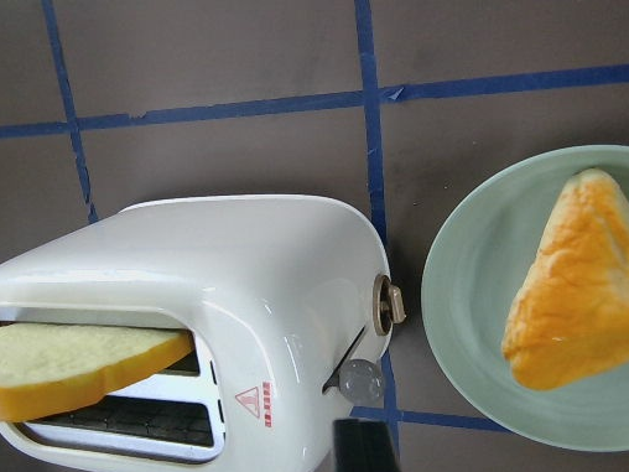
[INFO] the point at (x=390, y=180) depth (from camera): 382 millimetres.
[INFO] distance camera to the point at (x=149, y=343): 269 millimetres.
[INFO] further back: the point at (x=4, y=3) or the point at (x=294, y=430): The point at (x=4, y=3).
[INFO] the point at (x=294, y=430) ↔ the point at (x=390, y=180) distance: 182 millimetres.
[INFO] lens-to-point at (x=273, y=279) distance: 271 millimetres.
[INFO] measured depth of the point at (x=334, y=100): 379 millimetres.
[INFO] direct distance the point at (x=334, y=100)–the point at (x=4, y=3): 277 millimetres.
[INFO] the point at (x=176, y=165) distance from lens: 435 millimetres.
